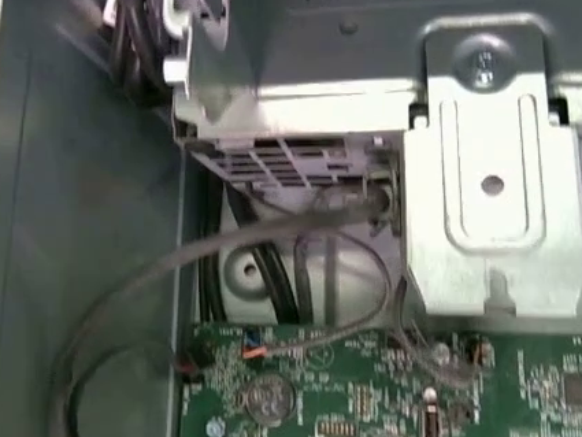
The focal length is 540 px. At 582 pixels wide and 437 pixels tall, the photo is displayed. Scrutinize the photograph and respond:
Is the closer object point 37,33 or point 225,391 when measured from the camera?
point 37,33

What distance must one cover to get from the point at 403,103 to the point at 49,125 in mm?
77

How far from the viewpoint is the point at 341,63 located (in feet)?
0.41

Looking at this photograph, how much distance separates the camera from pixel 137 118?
0.485 feet

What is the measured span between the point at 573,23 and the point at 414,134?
4.2 centimetres

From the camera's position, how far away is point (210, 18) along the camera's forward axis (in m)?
0.10

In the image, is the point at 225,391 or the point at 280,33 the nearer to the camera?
the point at 280,33

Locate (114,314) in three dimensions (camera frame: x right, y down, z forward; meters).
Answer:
(-0.046, 0.025, 0.140)

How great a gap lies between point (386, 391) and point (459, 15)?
0.11 m

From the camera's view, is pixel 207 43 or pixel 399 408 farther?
pixel 399 408

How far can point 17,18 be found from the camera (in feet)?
0.33

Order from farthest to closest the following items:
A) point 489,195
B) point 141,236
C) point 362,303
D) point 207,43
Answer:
point 362,303
point 141,236
point 489,195
point 207,43

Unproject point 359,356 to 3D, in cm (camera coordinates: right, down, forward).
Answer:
(2.1, 4.2, 16.9)

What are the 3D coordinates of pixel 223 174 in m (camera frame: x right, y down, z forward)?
(-0.020, -0.013, 0.164)

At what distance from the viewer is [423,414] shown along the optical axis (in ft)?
0.54

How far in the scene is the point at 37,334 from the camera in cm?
11.2

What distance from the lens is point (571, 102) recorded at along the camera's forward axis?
119 millimetres

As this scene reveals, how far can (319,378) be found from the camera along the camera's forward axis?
170mm

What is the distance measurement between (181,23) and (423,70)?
0.06 m

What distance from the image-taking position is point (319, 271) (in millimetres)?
187

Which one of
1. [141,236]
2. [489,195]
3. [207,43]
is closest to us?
[207,43]

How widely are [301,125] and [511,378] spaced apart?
0.331 feet

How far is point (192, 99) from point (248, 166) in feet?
0.21
